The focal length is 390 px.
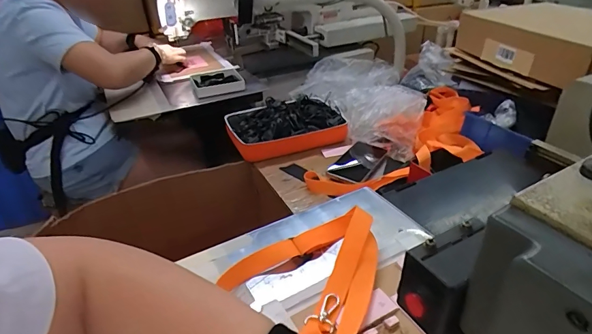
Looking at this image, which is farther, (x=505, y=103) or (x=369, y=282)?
(x=505, y=103)

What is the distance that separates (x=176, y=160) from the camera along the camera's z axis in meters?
1.18

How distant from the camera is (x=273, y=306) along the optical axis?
1.369ft

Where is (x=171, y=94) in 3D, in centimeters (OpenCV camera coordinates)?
(-35.5, -20.7, 110.4)

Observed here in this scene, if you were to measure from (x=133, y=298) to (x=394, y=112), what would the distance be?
0.70 m

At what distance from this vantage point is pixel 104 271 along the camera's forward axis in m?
0.31

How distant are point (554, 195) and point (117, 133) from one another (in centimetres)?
119.2

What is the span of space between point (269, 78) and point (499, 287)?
996 millimetres

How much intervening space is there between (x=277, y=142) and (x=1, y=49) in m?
0.67

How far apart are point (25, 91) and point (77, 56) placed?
0.20 m

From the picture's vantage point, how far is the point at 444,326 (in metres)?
0.23

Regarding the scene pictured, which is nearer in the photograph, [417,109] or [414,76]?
[417,109]

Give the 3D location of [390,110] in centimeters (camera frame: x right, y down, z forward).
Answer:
(21.1, -12.8, 87.1)

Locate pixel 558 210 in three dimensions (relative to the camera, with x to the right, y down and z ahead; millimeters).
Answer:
(124, 20, 183)

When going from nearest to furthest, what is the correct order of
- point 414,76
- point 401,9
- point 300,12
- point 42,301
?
point 42,301, point 414,76, point 300,12, point 401,9

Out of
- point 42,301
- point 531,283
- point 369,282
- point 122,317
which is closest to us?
point 531,283

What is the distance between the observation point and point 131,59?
3.076 ft

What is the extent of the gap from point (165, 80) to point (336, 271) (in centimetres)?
85.2

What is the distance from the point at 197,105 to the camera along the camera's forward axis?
3.212ft

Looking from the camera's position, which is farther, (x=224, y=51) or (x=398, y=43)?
(x=224, y=51)

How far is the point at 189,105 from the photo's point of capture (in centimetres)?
96.9

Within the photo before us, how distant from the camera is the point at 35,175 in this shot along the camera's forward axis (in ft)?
3.48

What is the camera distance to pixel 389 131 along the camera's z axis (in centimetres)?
84.5
